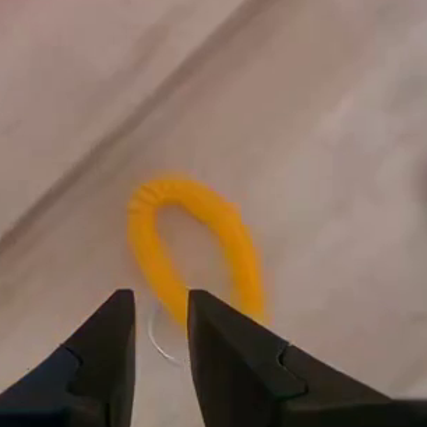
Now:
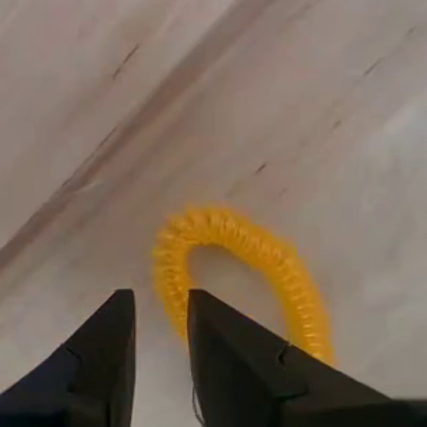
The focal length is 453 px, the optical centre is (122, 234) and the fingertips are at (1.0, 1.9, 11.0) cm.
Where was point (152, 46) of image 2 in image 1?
[165, 49]
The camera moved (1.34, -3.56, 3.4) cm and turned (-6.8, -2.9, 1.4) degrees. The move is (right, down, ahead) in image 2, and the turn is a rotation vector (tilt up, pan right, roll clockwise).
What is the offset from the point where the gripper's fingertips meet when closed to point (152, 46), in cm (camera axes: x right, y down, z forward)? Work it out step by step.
Same point in image 1: (165, 49)
Lens distortion: small
Corrected for the turn = (165, 49) rotated by (6.8, 2.9, -1.4) degrees = (186, -20)
Parallax in y = -20 - 46 = -66 px
Pixels from centre = -20 - 234 = -254 px
Depth = (focal length × move down - pixels from centre × move ahead) / parallax = (453 × (-3.56) - (-254) × 3.4) / (-66) = (-1612.68 - (-863.6)) / (-66) = -749.08 / (-66) = 11.3 cm
Right of the camera = (x - centre x) × depth / focal length = (152 - 122) × 11.3 / 453 = 0.7 cm
Down from the camera = (y - centre y) × depth / focal length = (46 - 234) × 11.3 / 453 = -4.7 cm
Offset = (right, down, depth) - fingertips = (0.7, -4.7, 11.3) - (1.0, 1.9, 11.0) = (-0.3, -6.6, 0.3) cm
If I closed now, would that point be between the fingertips? no
